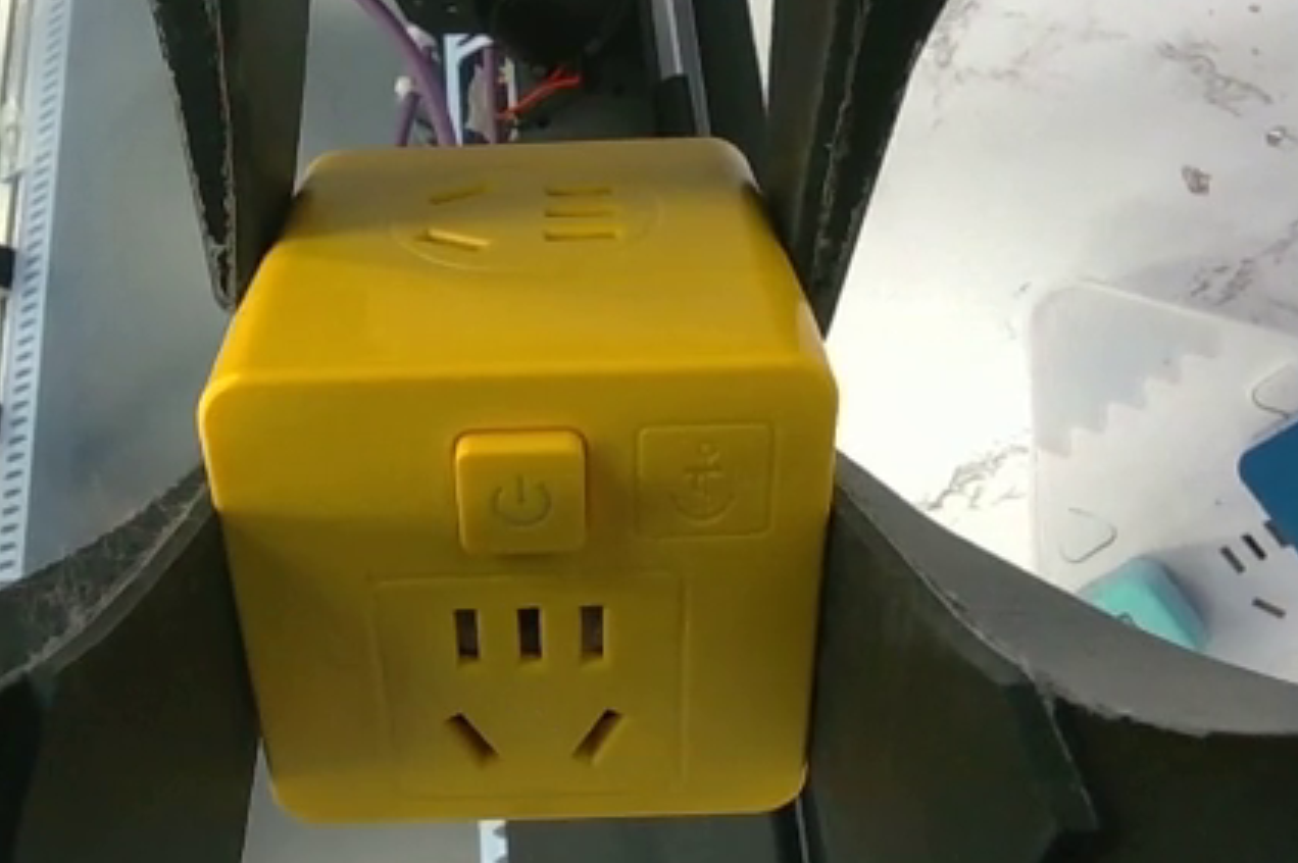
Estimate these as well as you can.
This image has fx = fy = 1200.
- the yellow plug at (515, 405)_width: 5.7 cm
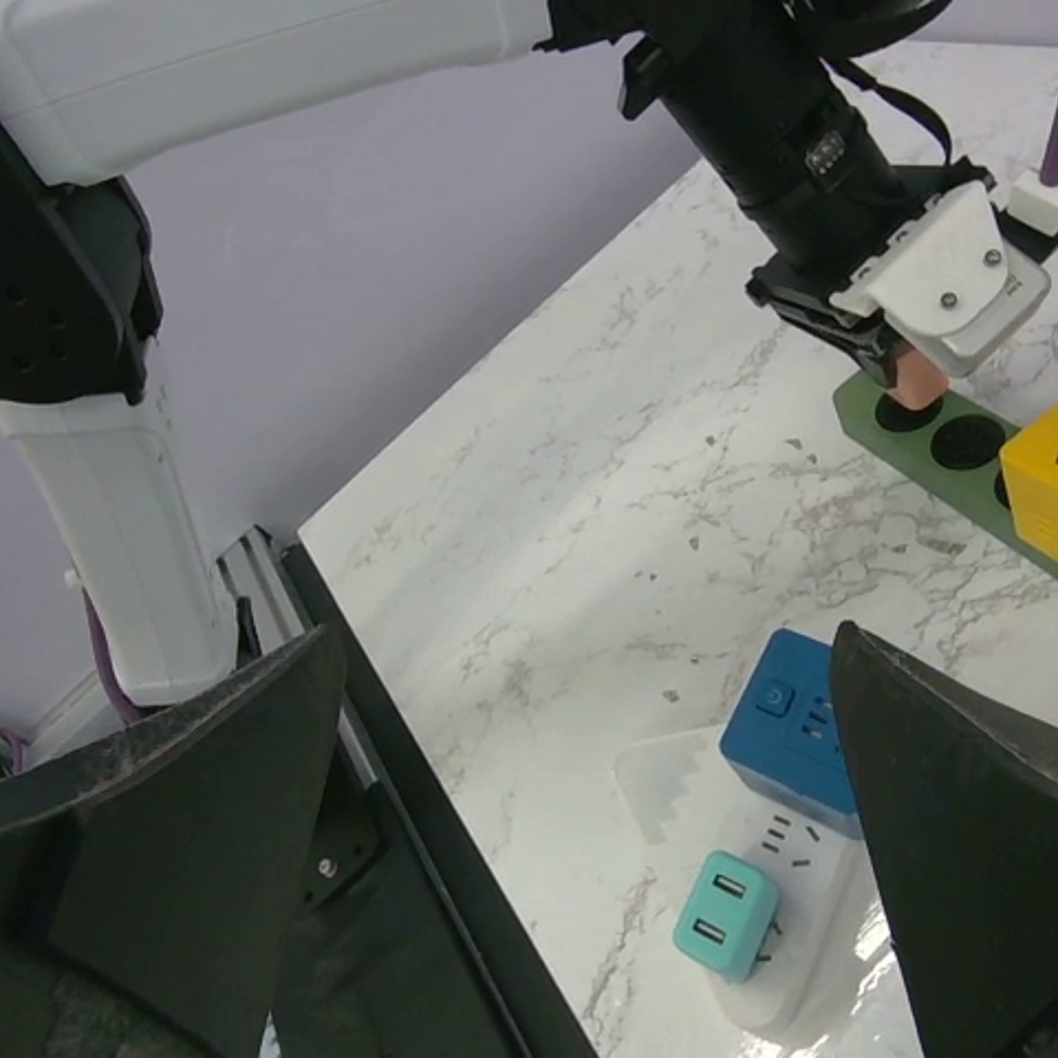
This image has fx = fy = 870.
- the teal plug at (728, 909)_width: 3.3 cm
